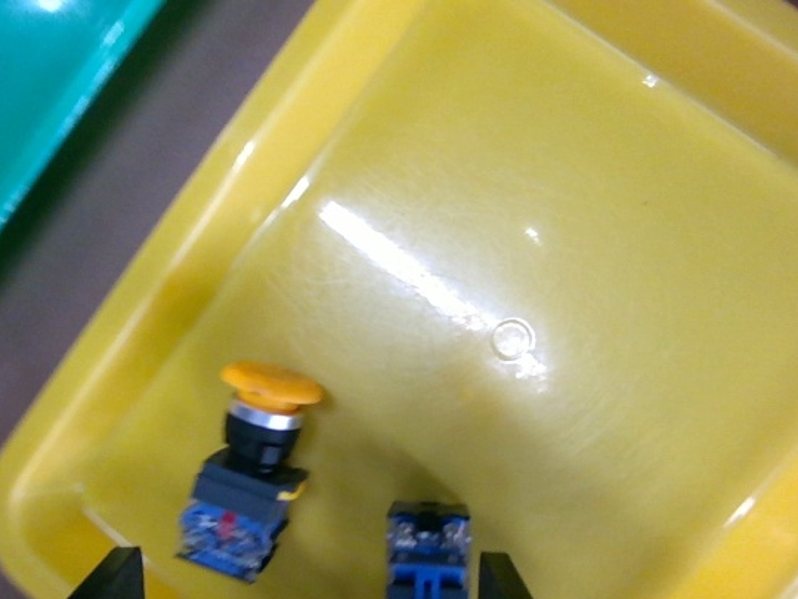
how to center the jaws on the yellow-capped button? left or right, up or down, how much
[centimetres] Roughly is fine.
2 cm to the left, 4 cm up
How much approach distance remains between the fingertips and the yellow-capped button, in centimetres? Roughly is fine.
about 5 cm
